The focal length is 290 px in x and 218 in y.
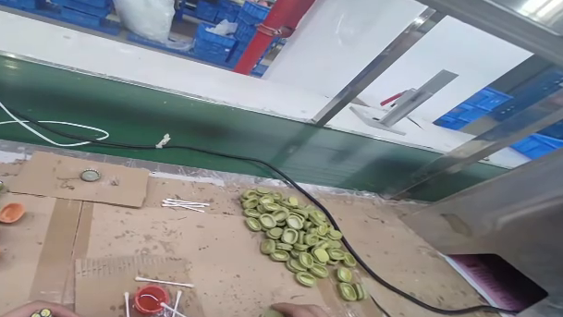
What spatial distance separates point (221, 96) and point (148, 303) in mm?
804

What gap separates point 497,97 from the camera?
230.5 cm

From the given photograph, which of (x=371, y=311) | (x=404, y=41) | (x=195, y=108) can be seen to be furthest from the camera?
(x=404, y=41)

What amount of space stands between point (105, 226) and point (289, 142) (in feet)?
2.70

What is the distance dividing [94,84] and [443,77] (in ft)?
4.10

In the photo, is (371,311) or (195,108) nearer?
(371,311)

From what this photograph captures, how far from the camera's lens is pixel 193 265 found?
0.37 m

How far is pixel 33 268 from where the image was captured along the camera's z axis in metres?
0.25

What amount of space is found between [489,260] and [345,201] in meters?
0.38

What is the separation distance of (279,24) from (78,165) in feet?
5.81

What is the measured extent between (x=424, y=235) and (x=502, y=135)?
0.30m

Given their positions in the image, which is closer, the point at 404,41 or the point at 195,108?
the point at 195,108

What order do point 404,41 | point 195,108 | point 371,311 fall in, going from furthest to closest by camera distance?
point 404,41, point 195,108, point 371,311

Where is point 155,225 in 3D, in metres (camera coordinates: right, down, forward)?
(-0.183, 0.133, 0.397)

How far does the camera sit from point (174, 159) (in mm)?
559

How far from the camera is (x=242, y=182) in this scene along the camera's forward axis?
60.5 centimetres

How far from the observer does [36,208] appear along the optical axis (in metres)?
0.30

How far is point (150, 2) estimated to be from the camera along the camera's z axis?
9.414 ft

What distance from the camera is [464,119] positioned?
2406mm

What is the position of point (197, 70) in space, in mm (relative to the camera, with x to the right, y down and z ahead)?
(-306, -428, 1072)

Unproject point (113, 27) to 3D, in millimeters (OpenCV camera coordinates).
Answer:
(-1676, -1798, 2772)

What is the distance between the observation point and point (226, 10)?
514.3 centimetres
